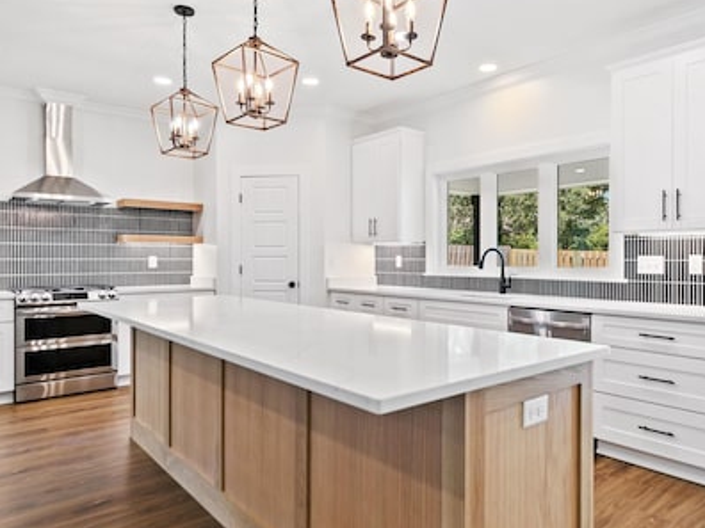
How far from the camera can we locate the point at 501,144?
170 inches

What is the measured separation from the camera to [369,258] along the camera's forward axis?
18.7ft

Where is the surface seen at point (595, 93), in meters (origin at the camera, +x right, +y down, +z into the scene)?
(1.71, -1.20, 3.63)

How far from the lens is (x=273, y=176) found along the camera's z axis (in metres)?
5.52

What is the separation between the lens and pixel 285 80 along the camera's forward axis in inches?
147

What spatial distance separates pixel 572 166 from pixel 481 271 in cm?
117

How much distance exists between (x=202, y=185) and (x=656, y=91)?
4437 mm

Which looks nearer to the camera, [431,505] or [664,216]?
[431,505]

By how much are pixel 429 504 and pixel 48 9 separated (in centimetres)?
351

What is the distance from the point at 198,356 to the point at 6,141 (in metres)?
3.66

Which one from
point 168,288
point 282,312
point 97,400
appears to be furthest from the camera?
point 168,288

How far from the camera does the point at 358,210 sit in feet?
17.6

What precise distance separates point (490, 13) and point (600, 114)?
1.09m

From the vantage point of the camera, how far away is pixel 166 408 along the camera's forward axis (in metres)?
3.03

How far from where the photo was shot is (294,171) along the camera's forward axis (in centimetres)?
545

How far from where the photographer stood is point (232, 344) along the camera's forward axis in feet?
6.17

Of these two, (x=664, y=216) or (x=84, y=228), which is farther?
(x=84, y=228)

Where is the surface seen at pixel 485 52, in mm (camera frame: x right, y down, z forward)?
(970, -1538, 3815)

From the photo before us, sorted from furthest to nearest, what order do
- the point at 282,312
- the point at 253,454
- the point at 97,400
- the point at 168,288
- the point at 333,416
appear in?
1. the point at 168,288
2. the point at 97,400
3. the point at 282,312
4. the point at 253,454
5. the point at 333,416

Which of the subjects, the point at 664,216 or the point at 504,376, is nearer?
the point at 504,376

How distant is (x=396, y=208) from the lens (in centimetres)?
492

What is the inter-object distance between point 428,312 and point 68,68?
3.42 metres

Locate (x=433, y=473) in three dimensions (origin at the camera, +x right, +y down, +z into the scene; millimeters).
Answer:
(221, 562, 1440)
